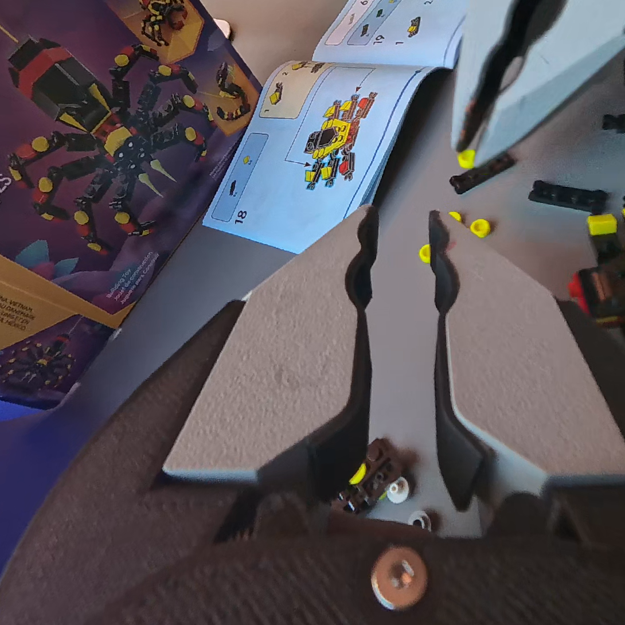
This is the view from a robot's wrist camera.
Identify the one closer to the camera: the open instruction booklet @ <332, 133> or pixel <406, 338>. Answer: Pixel <406, 338>
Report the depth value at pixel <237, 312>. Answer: 9.7 centimeters
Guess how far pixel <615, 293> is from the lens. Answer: 12.0 centimeters
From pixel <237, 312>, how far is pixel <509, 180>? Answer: 14.5 centimeters
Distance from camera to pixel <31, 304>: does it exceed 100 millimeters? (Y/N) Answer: Y
